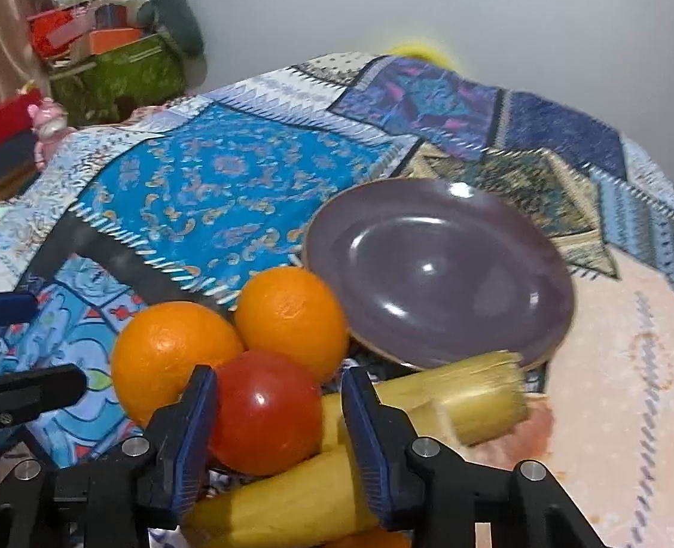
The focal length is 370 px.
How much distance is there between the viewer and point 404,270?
0.25m

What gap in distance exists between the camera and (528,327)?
0.681ft

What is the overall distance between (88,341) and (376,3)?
1.32 metres

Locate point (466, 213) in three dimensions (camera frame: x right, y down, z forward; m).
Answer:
(0.109, -0.050, 0.295)

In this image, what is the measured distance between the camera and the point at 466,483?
0.07m

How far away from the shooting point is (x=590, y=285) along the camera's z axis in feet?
0.84

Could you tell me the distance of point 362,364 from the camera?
0.654 ft

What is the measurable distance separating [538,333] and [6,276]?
421mm

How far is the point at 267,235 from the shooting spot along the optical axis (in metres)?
0.25

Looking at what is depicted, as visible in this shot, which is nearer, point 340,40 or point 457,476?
point 457,476

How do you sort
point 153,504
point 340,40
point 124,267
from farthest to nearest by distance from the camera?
point 340,40 > point 124,267 > point 153,504

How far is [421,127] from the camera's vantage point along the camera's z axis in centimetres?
44.0

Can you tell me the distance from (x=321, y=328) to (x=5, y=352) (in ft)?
0.78

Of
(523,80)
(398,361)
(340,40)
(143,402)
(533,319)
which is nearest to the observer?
(143,402)

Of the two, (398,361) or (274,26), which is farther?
(274,26)

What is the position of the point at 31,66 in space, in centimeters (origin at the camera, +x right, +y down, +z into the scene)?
(-121.4, -90.8, 96.2)

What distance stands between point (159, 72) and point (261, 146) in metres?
1.28

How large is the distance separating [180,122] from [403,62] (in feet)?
1.19

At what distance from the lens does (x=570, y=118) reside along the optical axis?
445mm

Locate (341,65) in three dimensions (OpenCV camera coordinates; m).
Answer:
(0.018, -0.304, 0.482)

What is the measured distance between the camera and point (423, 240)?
0.903 feet

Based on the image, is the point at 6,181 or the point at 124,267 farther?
the point at 6,181

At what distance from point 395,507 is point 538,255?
0.804 ft
